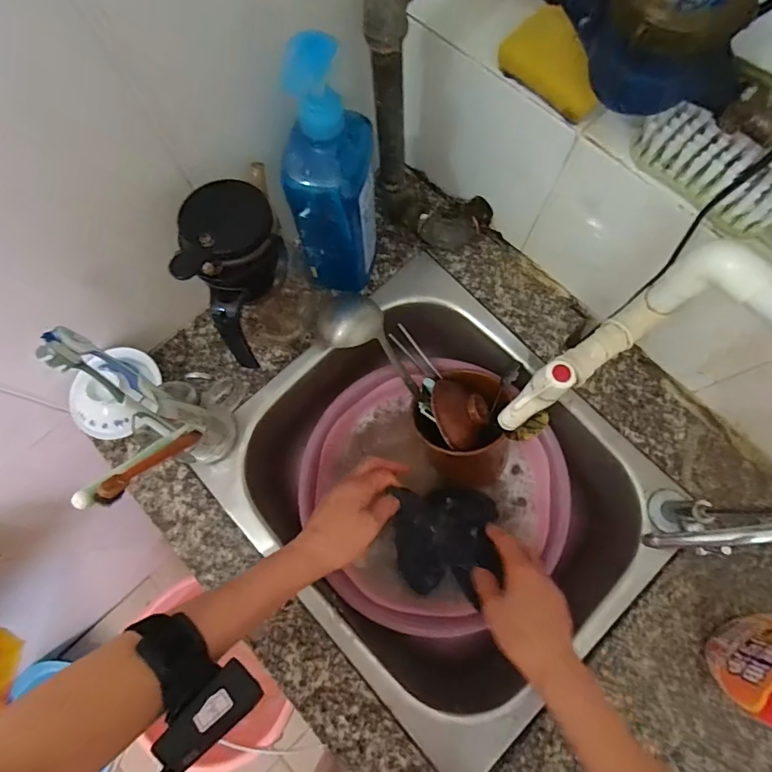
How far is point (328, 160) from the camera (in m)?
0.397
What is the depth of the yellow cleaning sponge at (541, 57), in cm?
38.5
